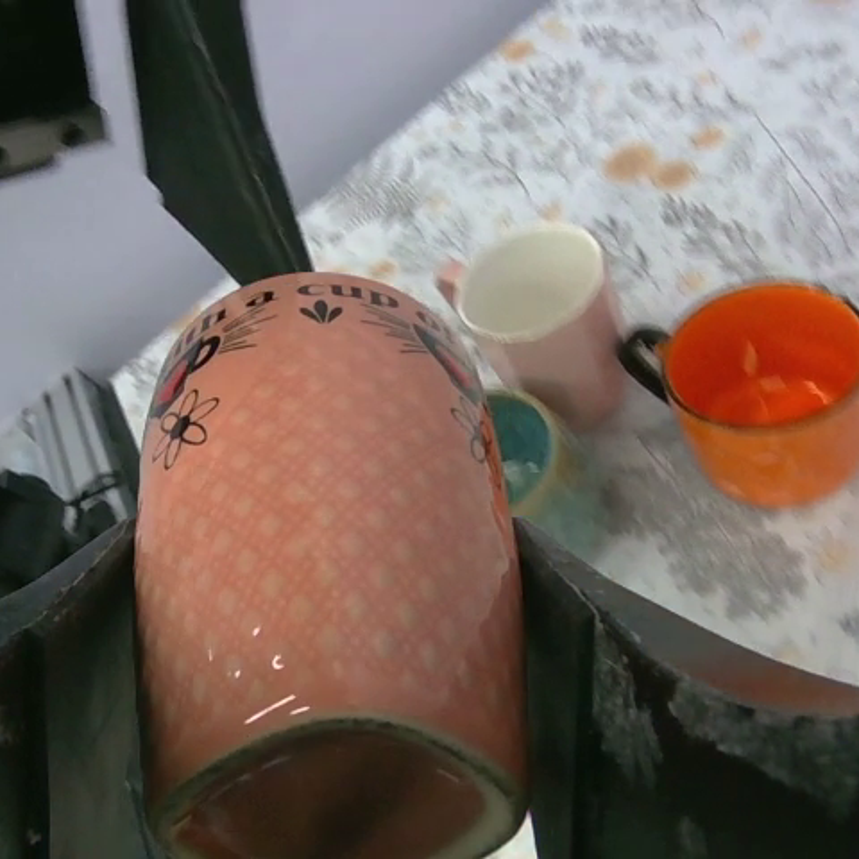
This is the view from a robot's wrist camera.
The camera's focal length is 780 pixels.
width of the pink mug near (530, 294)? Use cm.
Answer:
about 7.2 cm
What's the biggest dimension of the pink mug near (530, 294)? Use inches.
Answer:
about 4.9 in
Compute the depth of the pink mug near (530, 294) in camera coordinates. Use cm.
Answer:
about 43.4 cm
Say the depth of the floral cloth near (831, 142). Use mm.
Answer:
about 507 mm
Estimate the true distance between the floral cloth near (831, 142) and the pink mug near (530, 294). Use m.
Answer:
about 0.259 m
